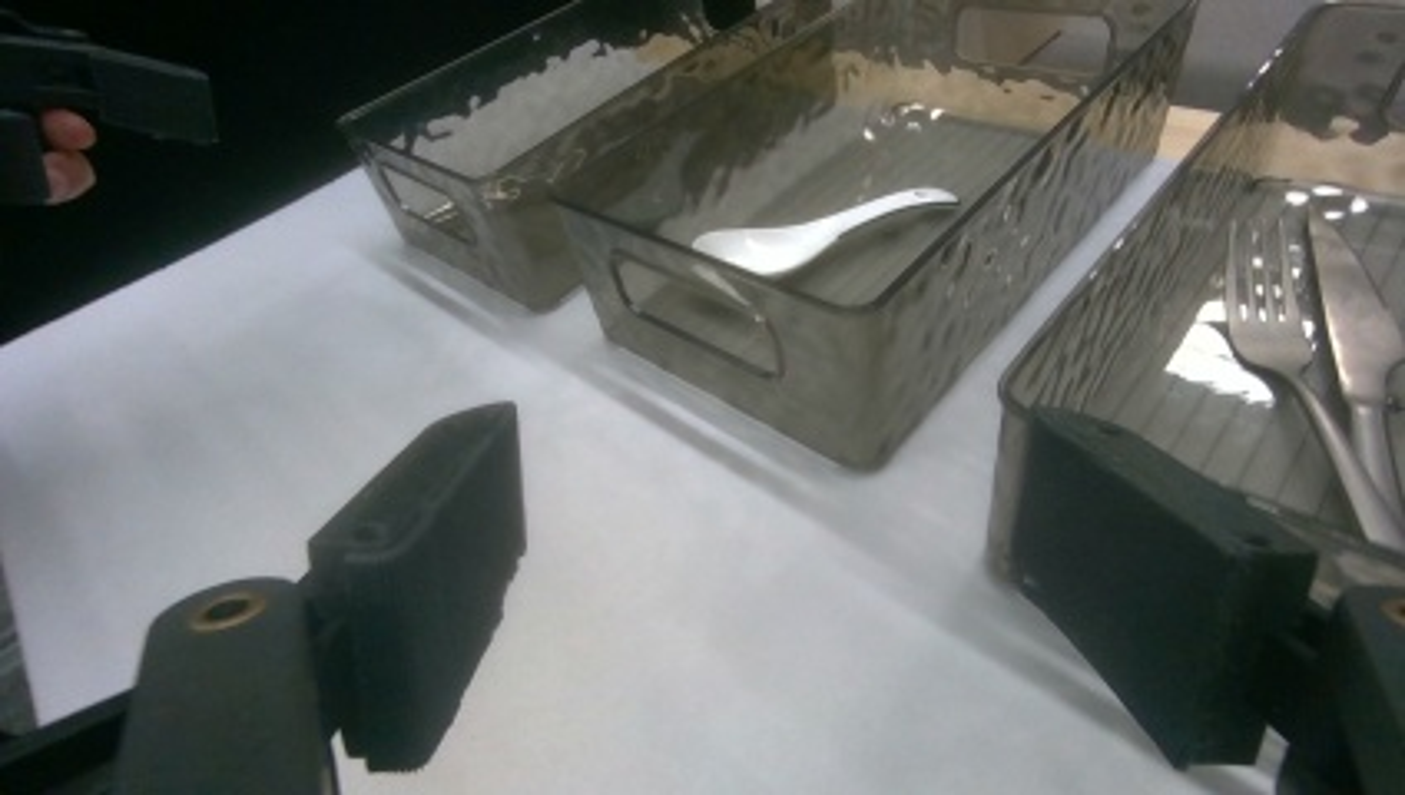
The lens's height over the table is 209 mm.
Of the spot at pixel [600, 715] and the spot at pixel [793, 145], the spot at pixel [793, 145] is higher.
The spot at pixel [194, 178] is 17 mm above the table.
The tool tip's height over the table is 124 mm.
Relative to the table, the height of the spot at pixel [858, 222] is 16 mm.
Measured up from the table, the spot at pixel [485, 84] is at 55 mm.
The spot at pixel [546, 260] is 25 mm above the table.
